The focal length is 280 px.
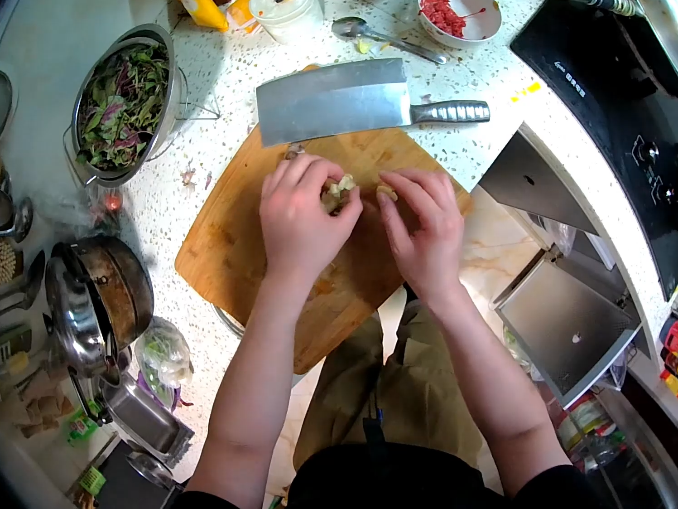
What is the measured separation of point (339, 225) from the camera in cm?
29.3

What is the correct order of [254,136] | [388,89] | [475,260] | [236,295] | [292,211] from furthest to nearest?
[475,260] > [236,295] > [254,136] > [388,89] > [292,211]

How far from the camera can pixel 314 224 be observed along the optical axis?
0.274 m

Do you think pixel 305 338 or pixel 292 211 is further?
pixel 305 338

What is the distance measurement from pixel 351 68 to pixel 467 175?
21.2 cm

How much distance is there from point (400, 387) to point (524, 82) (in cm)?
60.4

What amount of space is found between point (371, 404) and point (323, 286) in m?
0.285

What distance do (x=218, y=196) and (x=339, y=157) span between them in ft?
0.609

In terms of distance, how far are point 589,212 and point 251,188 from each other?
558 mm

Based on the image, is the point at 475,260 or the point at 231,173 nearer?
the point at 231,173

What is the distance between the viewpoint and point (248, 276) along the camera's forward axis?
15.99 inches

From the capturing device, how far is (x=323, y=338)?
0.421 m

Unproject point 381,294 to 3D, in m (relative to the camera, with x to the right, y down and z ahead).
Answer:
(0.057, 0.055, 0.379)

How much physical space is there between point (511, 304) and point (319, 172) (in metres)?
1.178

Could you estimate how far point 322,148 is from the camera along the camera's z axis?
340 mm

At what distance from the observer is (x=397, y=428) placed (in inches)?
17.62

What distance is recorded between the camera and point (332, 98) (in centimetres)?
31.6

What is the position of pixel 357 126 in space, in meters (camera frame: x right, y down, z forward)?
(0.022, -0.159, 0.324)

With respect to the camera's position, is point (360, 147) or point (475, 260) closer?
point (360, 147)

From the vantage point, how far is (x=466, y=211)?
0.336 m

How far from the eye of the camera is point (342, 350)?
717 mm

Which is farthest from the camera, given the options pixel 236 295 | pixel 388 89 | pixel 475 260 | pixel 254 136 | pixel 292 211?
pixel 475 260

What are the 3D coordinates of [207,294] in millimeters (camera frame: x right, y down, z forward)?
(-220, 69, 428)
